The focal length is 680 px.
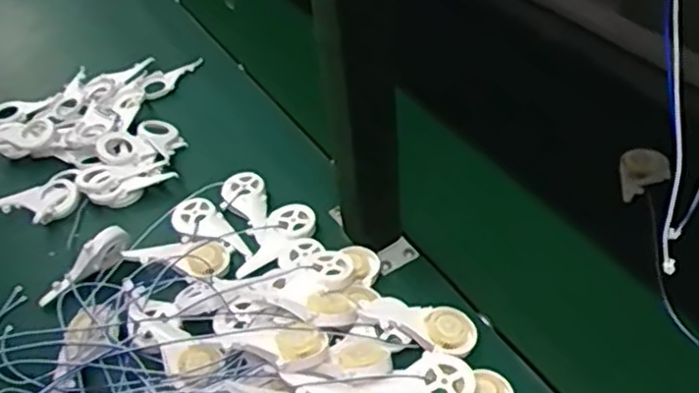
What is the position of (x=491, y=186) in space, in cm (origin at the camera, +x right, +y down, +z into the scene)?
(17.7, -1.3, 85.1)

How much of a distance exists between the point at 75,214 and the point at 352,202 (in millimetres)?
290

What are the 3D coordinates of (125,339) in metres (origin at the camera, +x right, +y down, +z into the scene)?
(-0.180, 0.115, 0.549)

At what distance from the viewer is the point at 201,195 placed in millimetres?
673

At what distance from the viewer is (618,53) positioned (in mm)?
786

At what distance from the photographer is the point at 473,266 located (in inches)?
34.07

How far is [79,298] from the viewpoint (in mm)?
589

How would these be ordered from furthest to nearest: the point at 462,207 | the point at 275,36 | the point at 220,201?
1. the point at 275,36
2. the point at 462,207
3. the point at 220,201

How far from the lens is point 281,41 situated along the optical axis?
1087mm

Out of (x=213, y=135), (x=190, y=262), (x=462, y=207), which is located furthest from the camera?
(x=462, y=207)

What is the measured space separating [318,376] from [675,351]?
46.6 centimetres

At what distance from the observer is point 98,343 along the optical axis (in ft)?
1.81

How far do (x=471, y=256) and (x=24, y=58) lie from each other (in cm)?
68.0

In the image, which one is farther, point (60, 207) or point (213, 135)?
point (213, 135)

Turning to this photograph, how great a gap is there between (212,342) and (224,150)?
28.9 cm

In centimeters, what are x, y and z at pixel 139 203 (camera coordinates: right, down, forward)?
(-21.4, 0.8, 69.7)

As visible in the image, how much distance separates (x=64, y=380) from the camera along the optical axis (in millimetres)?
536

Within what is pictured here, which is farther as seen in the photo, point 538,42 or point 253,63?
point 253,63

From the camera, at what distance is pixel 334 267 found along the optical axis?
0.57 metres

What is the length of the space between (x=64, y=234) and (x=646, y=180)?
571 millimetres

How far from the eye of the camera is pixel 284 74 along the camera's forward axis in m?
1.10

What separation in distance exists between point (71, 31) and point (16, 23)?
0.10m
